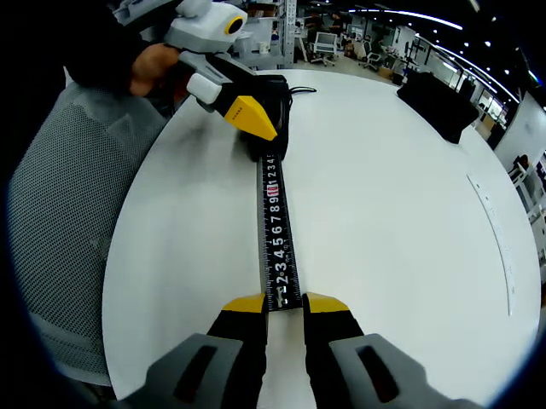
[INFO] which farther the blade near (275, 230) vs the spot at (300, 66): The spot at (300, 66).
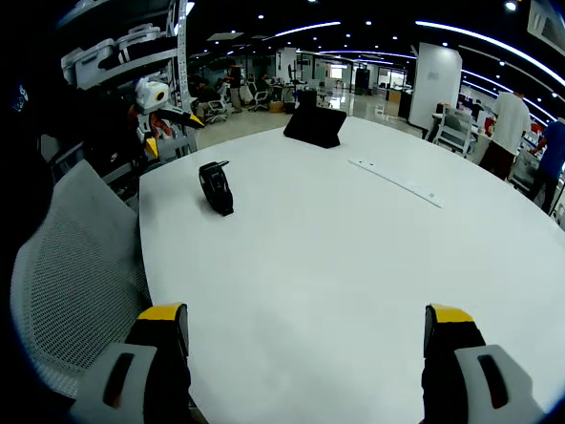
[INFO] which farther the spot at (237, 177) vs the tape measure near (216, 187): The spot at (237, 177).
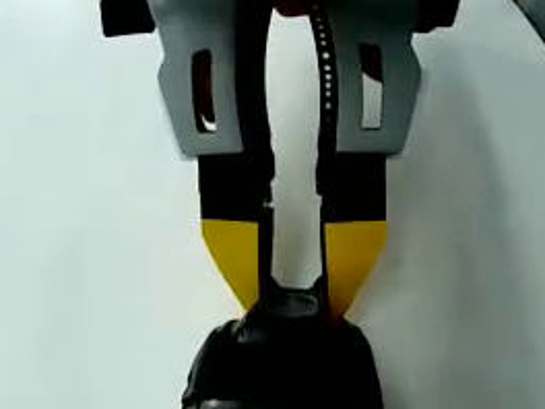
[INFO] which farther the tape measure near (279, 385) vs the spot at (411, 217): The spot at (411, 217).
